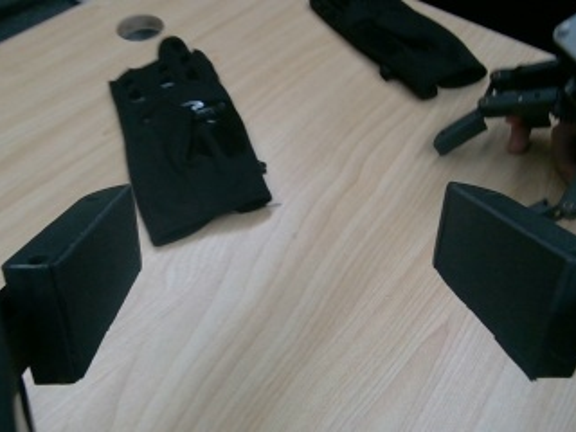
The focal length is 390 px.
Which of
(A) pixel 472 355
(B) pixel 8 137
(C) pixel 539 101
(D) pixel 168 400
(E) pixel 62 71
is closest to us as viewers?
(D) pixel 168 400

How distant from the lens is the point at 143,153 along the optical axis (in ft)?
0.981

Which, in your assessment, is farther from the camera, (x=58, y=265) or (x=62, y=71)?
(x=62, y=71)

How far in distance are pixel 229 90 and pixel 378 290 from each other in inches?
8.85

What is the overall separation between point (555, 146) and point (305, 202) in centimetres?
20.8

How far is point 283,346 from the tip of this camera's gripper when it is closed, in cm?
15.7

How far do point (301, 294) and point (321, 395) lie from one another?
0.062 meters

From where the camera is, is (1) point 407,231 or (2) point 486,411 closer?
(2) point 486,411

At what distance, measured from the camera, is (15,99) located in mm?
338

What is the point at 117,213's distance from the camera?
0.090 m

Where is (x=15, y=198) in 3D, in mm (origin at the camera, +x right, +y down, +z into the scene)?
(-207, -13, 282)

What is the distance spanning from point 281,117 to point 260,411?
236 millimetres

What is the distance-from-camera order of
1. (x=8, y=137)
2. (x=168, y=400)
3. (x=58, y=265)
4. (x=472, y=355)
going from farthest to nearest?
(x=8, y=137) → (x=472, y=355) → (x=168, y=400) → (x=58, y=265)

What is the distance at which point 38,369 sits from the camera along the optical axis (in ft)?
0.234

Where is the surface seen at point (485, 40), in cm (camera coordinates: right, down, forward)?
(21.1, -18.9, 43.1)

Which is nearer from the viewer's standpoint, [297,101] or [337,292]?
[337,292]

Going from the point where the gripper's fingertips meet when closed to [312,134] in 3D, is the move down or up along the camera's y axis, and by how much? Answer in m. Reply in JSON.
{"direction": "up", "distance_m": 0.066}

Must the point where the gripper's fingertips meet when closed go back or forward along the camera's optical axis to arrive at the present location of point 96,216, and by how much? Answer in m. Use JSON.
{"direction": "back", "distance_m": 0.025}

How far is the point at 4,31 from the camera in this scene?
1.453 m

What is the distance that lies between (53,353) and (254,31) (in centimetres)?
41.2

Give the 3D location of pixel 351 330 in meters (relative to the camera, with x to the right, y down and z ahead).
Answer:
(0.040, 0.072, 0.249)

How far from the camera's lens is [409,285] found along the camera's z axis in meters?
0.269

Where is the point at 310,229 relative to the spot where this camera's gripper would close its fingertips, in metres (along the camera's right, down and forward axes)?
(0.018, 0.014, 0.179)

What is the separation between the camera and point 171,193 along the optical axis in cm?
28.0

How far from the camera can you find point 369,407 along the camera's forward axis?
225 mm

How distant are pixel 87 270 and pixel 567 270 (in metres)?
0.090

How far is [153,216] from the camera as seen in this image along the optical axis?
272 millimetres
